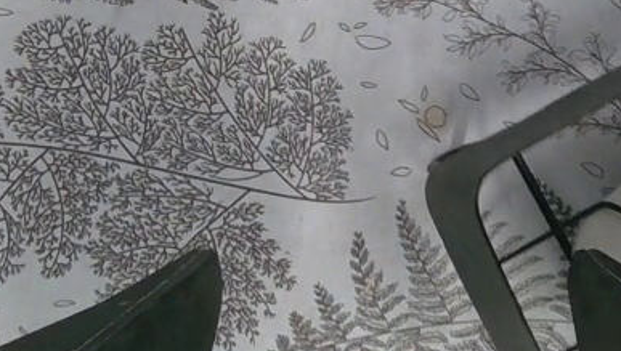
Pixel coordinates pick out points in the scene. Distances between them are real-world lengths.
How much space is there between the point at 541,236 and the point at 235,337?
0.11 meters

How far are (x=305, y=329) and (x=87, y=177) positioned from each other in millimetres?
83

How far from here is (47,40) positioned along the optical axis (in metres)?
0.22

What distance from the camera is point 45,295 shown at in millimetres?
225

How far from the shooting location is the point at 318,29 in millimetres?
224

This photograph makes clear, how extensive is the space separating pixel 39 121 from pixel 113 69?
0.03m

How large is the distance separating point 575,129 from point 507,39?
1.53 inches

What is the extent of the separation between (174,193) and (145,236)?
1.6 centimetres

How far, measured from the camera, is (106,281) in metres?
0.23

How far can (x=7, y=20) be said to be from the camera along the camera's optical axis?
222 millimetres

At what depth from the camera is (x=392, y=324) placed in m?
0.23

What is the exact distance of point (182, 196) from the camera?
0.23m

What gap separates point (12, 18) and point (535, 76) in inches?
6.55

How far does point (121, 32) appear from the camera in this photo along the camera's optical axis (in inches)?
8.78

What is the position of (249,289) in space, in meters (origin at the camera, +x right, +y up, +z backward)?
(-0.019, -0.036, -0.227)

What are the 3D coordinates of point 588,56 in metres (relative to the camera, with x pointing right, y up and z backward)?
(0.096, 0.041, -0.227)

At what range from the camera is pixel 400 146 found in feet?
0.74

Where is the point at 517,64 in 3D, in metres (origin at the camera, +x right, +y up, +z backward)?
(0.070, 0.038, -0.226)
